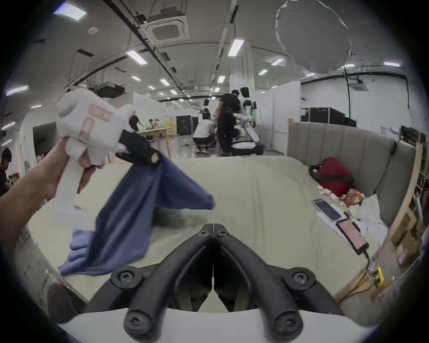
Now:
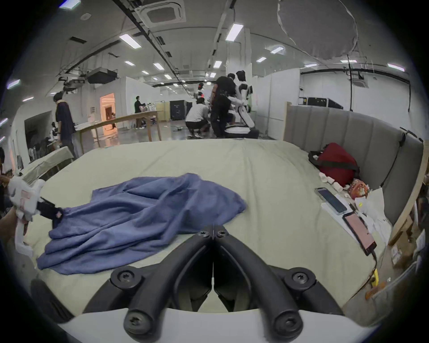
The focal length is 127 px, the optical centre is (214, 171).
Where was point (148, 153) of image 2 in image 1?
hidden
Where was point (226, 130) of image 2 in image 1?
[232, 146]
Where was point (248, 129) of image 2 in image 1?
[253, 144]
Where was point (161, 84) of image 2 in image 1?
[167, 99]
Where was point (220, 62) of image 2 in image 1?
[223, 77]
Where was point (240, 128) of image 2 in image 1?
[246, 143]
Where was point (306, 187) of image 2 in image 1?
[305, 199]
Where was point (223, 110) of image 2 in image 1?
[229, 126]
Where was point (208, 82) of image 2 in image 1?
[213, 97]
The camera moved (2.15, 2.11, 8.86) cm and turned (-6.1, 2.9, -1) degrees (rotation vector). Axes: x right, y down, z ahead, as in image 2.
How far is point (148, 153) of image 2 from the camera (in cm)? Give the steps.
In image 1: hidden, so can't triangulate
Depth ≈ 71.3 cm
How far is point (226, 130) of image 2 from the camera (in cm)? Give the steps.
In image 1: (232, 146)
Lens distortion: small
With the camera's turn undone = (232, 146) rotated by (6.1, -2.9, 1) degrees = (226, 132)
Parallax in y = 132 − 130 = 2 px, too small to triangulate
Depth ≈ 247.0 cm
